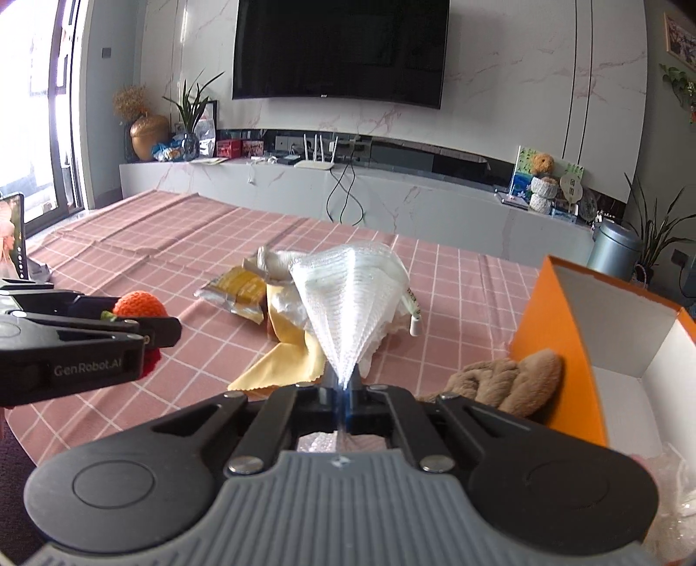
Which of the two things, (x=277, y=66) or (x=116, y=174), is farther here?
(x=116, y=174)

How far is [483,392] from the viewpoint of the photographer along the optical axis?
0.21 metres

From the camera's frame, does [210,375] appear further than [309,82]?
No

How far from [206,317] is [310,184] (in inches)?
55.87

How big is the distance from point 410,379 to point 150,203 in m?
0.77

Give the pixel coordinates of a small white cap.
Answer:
[416, 325]

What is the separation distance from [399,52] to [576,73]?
96.3 centimetres

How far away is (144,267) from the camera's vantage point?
0.44 metres

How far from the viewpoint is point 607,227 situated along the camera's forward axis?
43.06 inches

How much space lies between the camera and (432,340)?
1.138 feet

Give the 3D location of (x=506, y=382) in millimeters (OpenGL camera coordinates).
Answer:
(115, -63, -202)

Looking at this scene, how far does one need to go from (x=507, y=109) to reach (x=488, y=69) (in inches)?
9.30

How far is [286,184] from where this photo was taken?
1.68m

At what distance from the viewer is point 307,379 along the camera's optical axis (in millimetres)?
271

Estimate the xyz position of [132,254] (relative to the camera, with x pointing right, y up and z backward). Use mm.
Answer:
(-357, 65, -469)

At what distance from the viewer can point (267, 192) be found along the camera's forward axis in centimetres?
173.3

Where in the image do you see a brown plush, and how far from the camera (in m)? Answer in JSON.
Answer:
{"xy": [509, 379], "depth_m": 0.207}

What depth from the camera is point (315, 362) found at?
27.6 centimetres

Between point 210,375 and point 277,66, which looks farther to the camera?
point 277,66

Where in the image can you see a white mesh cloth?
(348, 296)

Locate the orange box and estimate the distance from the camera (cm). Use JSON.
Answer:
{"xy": [561, 322], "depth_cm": 20.1}
